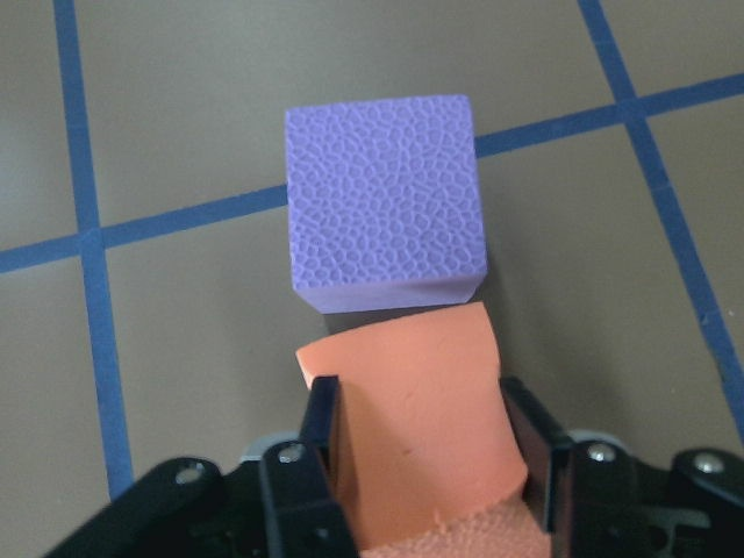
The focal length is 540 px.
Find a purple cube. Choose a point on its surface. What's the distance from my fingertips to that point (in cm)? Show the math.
Where the fingertips would meet: at (420, 408), depth ≈ 15.9 cm
Purple cube: at (386, 217), depth ≈ 16.5 cm
Ahead = object depth − fingertip depth = 16.5 − 15.9 = 0.6 cm
Right of the fingertips ≈ -1.0 cm
Down from the fingertips ≈ -5.7 cm
Distance = √(ahead² + right² + down²) = √(0.6² + (-1.0)² + (-5.7)²) = 5.8 cm
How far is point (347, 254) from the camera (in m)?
0.16
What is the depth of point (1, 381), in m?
0.22
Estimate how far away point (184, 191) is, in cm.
23.7
